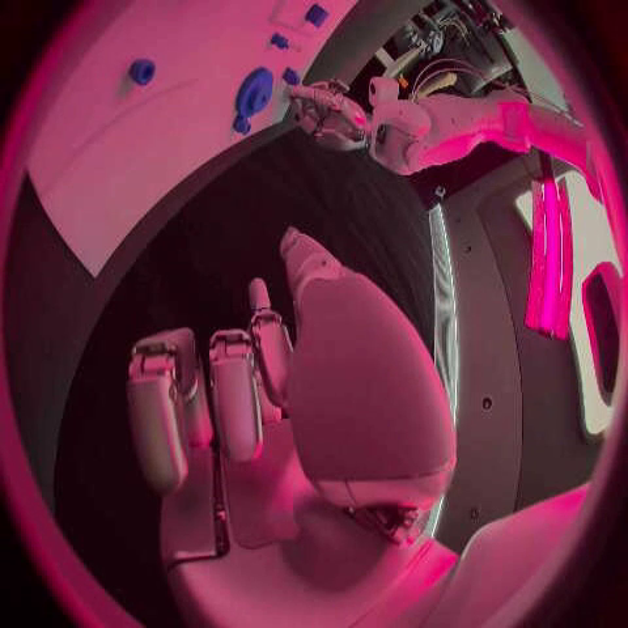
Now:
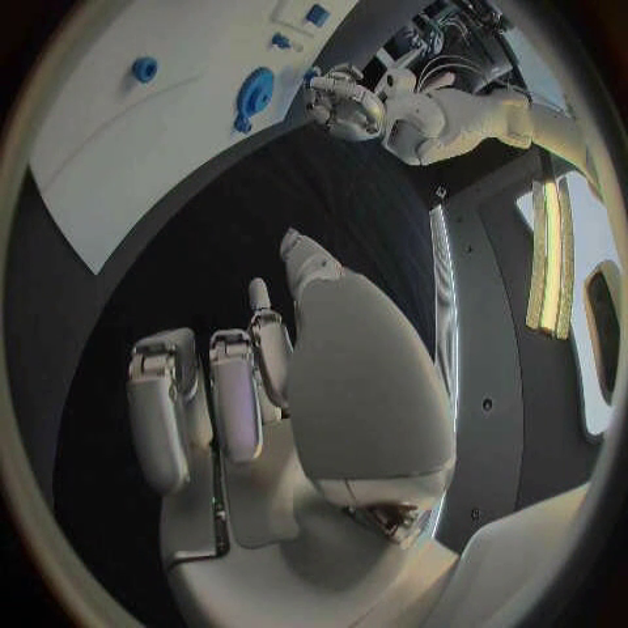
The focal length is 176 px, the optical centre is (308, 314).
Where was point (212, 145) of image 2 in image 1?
[212, 146]
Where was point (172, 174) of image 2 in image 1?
[171, 175]
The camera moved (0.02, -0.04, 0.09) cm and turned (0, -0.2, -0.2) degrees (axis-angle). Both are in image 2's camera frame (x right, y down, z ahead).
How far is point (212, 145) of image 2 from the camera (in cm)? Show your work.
In image 1: (212, 146)
Lens distortion: too large to triangulate
Depth ≈ 17.1 cm
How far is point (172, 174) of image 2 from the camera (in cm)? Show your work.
In image 1: (171, 175)
Lens distortion: too large to triangulate
Depth ≈ 13.9 cm
